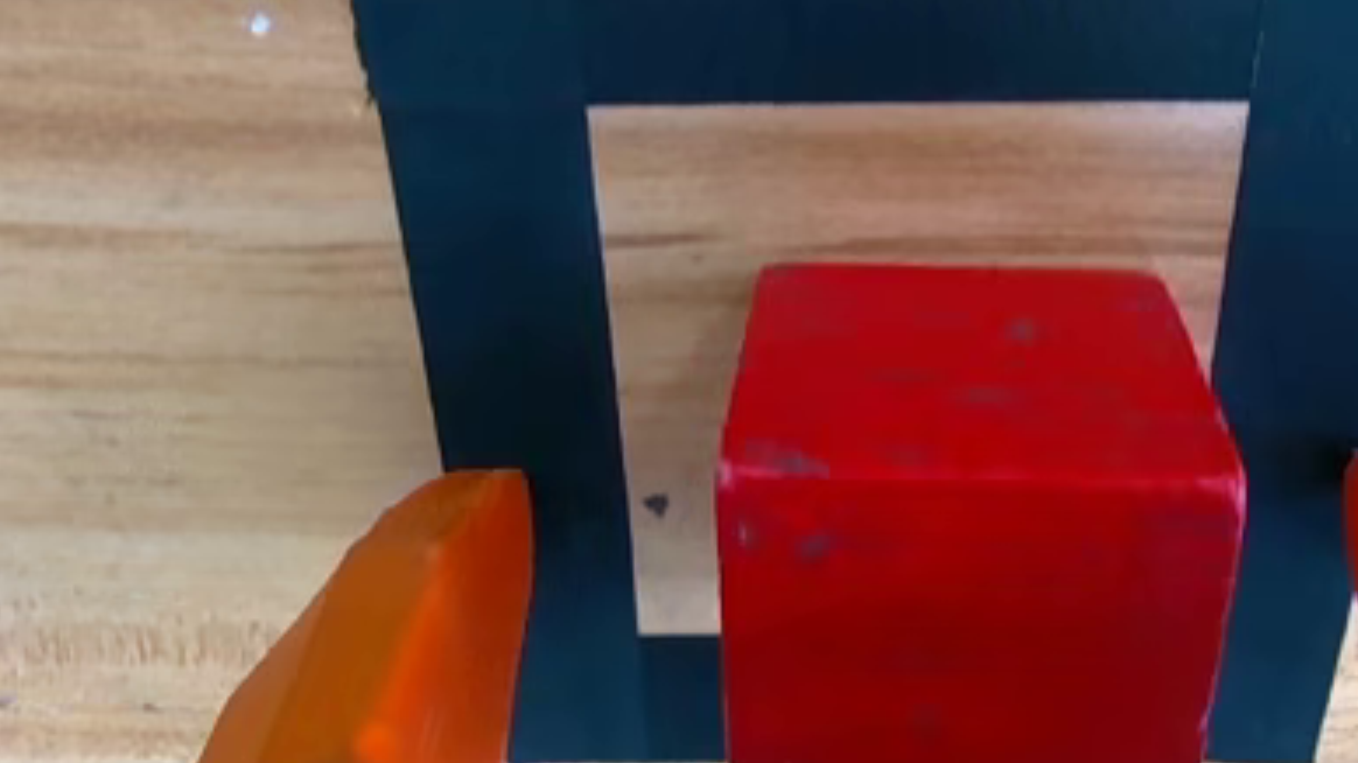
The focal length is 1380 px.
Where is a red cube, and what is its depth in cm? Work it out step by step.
Position in the image: (978, 460)
Edge pixels: (724, 555), (1235, 566)
Size in the image = sqrt((1235 - 724)^2 + (566 - 555)^2) = 511 px
Real size: about 3.8 cm
Distance from the camera = focal length * real size / size in the image = 1380 * 3.8 / 511 = 10.3 cm
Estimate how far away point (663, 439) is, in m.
0.148
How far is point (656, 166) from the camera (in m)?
0.133
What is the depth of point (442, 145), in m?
0.132
